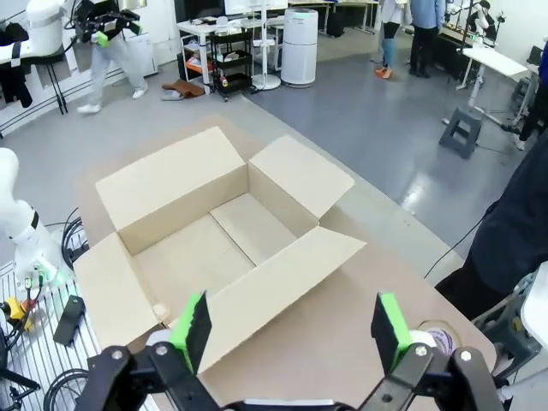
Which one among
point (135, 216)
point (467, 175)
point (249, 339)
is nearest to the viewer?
point (249, 339)

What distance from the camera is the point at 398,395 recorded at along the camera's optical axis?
0.077 meters

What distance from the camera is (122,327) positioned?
17.65 inches

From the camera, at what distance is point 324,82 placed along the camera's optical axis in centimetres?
331.7

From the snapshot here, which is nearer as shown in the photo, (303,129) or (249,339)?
(249,339)

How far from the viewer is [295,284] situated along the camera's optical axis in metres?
0.487

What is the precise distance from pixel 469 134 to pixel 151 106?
3.134 m

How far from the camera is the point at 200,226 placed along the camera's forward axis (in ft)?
2.383

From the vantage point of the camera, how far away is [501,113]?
3.189 metres

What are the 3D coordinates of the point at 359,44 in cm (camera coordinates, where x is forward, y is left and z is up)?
(454.2, -144.3, 287.9)

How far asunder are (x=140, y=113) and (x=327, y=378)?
3027mm

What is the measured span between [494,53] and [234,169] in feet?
11.320

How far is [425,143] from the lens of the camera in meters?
2.545

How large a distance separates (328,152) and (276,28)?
177.9 cm

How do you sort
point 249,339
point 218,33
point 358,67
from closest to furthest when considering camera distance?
1. point 249,339
2. point 218,33
3. point 358,67

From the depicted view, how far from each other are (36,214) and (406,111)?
128.31 inches

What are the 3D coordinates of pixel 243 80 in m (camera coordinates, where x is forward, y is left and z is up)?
(2.992, 0.326, 1.389)

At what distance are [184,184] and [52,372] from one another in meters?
0.624

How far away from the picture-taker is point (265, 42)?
280.0cm

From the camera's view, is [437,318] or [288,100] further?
[288,100]

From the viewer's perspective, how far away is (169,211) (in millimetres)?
663

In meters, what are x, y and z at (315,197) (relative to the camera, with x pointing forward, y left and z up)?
(0.632, -0.085, 0.034)
